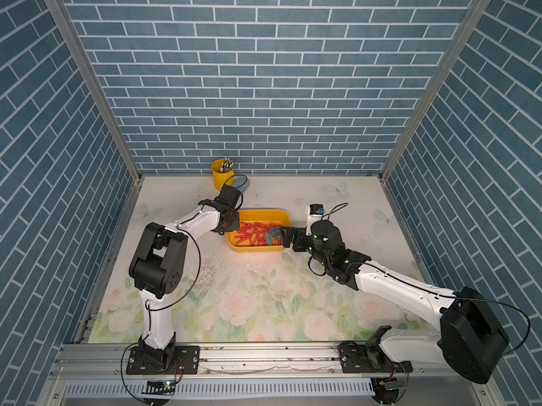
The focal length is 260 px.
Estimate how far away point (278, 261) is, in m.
0.956
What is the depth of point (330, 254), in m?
0.636
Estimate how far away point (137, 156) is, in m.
1.179
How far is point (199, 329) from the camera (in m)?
0.809
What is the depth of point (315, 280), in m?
0.912
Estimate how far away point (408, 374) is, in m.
0.715
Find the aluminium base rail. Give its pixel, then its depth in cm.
(306, 373), 73.8 cm
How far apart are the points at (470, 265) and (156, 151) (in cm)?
122.2
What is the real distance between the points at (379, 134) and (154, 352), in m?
1.120
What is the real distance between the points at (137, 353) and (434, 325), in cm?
75.8
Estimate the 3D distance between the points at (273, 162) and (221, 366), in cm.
82.9
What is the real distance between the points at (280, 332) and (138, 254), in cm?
51.4
